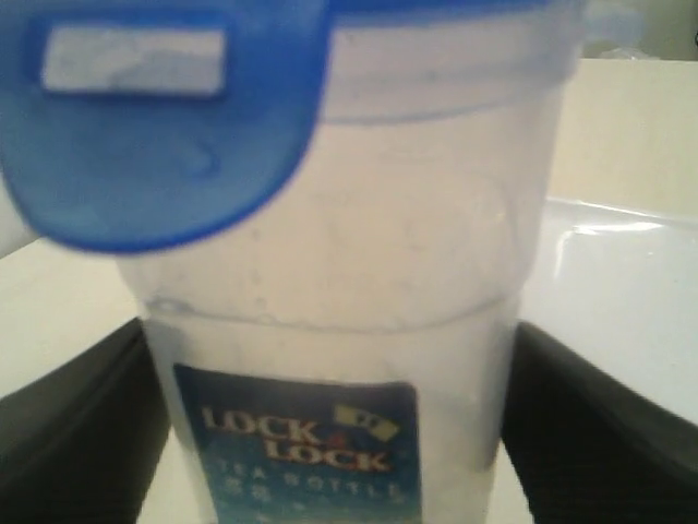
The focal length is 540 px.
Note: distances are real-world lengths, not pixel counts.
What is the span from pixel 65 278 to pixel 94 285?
0.087 ft

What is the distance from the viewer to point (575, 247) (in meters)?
0.308

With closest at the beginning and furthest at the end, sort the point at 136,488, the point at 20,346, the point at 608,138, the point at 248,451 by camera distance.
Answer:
the point at 136,488, the point at 248,451, the point at 20,346, the point at 608,138

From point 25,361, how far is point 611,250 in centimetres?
31.6

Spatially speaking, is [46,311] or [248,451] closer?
[248,451]

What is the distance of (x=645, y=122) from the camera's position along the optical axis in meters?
0.473

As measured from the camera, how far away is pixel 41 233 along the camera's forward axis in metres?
0.399

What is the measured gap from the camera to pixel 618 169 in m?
0.394

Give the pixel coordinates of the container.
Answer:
(360,250)

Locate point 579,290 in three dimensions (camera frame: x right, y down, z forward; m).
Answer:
(0.118, 0.027, 0.273)

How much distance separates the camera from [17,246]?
38.7 cm

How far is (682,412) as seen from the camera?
0.668ft

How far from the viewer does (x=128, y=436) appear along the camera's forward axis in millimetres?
68

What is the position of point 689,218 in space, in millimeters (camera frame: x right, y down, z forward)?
(206, -11, 326)

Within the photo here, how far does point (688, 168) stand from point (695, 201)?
0.179ft

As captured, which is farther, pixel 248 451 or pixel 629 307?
pixel 629 307

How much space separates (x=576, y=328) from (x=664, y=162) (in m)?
0.220

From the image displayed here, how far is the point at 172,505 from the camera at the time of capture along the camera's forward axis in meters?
0.062
